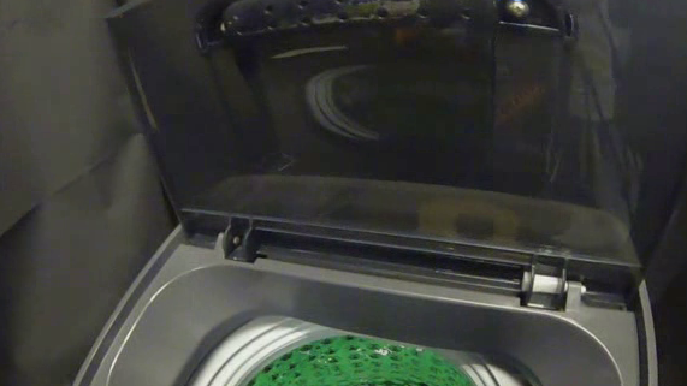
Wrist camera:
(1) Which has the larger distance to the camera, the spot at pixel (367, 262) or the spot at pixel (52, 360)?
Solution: spot at pixel (52, 360)
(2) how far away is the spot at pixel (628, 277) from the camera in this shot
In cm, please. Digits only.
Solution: 19.8
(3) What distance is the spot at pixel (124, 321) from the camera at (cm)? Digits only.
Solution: 23.0
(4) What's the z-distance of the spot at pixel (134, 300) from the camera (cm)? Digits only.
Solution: 24.0
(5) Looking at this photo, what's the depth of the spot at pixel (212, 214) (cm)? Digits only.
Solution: 30.5
